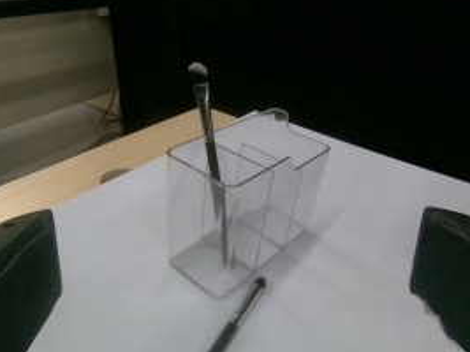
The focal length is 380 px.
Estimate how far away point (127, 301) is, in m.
0.276
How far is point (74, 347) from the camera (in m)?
0.244
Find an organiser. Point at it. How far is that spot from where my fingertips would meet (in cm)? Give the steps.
Where the fingertips would meet: at (230, 224), depth ~ 11.4 cm
Organiser: at (240, 215), depth ~ 24.3 cm
Forward = object depth - fingertip depth = 24.3 - 11.4 = 12.9 cm
Right of the fingertips ~ 1.7 cm
Down from the fingertips ~ 0.3 cm
Straight-line distance = sqrt(forward**2 + right**2 + down**2) = sqrt(12.9**2 + 1.7**2 + 0.3**2) = 13.0 cm
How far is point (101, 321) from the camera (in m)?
0.261
